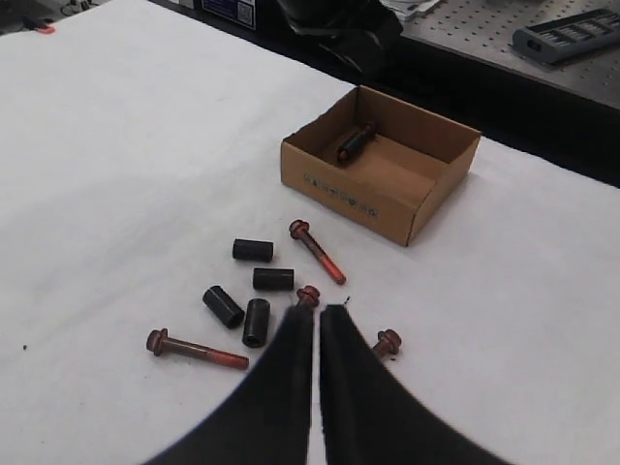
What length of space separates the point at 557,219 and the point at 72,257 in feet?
1.494

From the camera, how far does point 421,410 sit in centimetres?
7.5

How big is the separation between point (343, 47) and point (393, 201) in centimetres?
13.6

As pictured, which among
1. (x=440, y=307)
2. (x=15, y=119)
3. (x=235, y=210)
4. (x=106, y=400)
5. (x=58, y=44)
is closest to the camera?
(x=106, y=400)

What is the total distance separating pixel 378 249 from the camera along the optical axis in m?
0.431

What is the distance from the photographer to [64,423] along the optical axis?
31.0cm

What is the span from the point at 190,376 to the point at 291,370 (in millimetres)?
280

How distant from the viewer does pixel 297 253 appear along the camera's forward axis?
16.65 inches

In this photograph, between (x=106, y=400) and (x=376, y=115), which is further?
(x=376, y=115)

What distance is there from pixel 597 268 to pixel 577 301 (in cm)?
5.0

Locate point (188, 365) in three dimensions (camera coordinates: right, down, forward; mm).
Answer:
(-92, 113, 343)

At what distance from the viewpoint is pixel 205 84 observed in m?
0.613

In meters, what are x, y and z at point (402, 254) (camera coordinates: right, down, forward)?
(0.080, 0.041, 0.429)

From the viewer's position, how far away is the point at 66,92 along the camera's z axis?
1.904 ft

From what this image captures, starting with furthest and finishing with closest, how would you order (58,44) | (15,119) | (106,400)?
(58,44) > (15,119) > (106,400)

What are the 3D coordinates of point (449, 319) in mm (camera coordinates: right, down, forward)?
(108, 88, 382)

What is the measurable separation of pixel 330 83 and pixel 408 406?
0.594 metres

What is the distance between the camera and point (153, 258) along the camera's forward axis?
1.343ft

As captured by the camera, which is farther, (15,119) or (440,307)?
(15,119)

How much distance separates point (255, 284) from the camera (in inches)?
15.15

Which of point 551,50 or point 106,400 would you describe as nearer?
point 106,400

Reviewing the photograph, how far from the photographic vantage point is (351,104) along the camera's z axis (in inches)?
21.42

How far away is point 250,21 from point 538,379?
0.665 metres
